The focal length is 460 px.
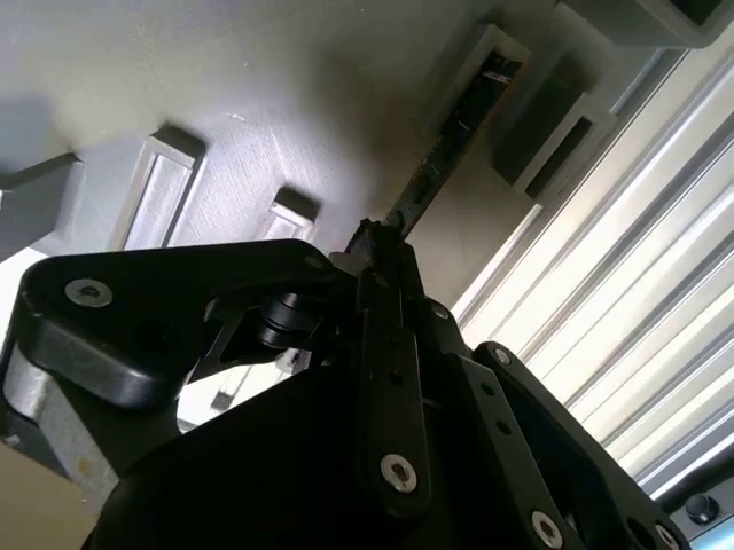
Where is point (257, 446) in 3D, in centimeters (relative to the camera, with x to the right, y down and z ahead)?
(-1.6, 2.6, 6.7)

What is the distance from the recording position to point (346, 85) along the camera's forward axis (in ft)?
0.511

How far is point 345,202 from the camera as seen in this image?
0.574ft

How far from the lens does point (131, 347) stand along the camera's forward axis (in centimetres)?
6.7

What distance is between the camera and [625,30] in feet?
0.443

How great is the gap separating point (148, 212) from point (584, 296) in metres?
0.188

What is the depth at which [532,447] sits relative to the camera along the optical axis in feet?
0.320

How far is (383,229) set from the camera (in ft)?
0.484

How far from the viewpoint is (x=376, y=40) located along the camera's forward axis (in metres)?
0.149

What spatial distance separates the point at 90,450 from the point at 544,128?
150 millimetres

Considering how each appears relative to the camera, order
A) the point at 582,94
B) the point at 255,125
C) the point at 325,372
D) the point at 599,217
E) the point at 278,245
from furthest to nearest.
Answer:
the point at 599,217 → the point at 255,125 → the point at 582,94 → the point at 278,245 → the point at 325,372

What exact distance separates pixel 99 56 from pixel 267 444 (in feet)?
0.487

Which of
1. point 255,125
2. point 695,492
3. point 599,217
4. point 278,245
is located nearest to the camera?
point 278,245

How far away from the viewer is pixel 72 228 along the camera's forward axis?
0.585 feet

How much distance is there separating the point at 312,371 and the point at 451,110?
0.102 meters

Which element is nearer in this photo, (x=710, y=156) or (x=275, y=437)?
(x=275, y=437)

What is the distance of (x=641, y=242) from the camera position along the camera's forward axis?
194 millimetres

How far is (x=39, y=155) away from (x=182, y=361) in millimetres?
145

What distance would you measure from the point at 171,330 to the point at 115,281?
1.4 cm

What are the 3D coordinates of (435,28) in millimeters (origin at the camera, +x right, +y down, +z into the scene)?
(23, -81, 148)

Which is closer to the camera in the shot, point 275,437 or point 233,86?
point 275,437

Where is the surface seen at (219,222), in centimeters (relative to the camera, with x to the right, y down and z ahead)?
(-5.7, -2.0, 17.8)

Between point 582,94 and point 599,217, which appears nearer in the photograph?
point 582,94
